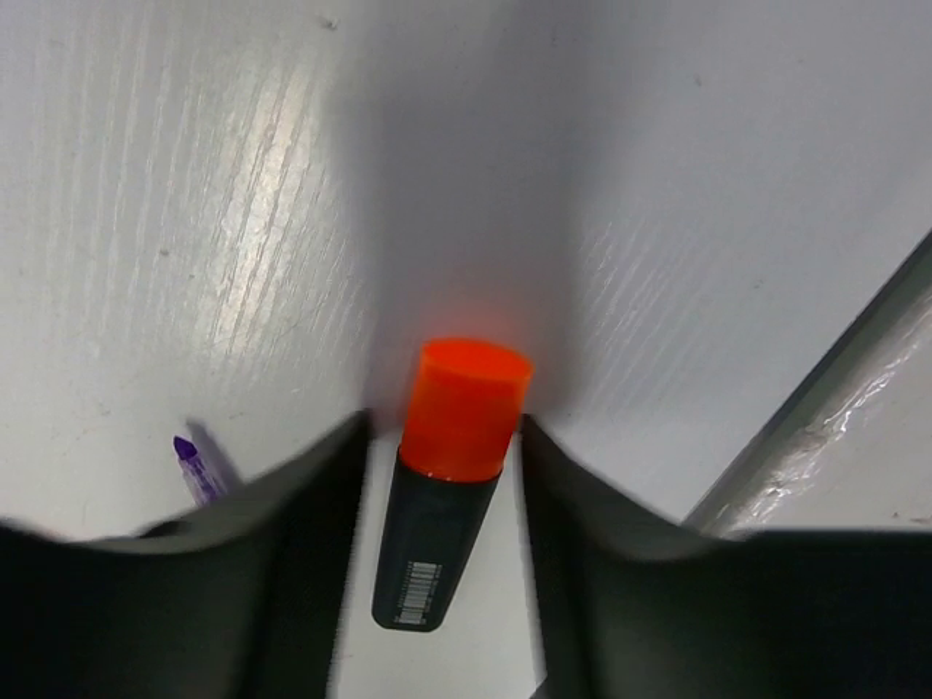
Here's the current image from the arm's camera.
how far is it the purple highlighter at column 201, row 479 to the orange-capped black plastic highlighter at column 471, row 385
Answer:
Somewhere around 8.2 centimeters.
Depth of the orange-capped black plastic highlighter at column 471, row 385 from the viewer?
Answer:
I'd estimate 12.7 centimeters.
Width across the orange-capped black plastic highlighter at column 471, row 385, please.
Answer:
About 2.6 centimeters.
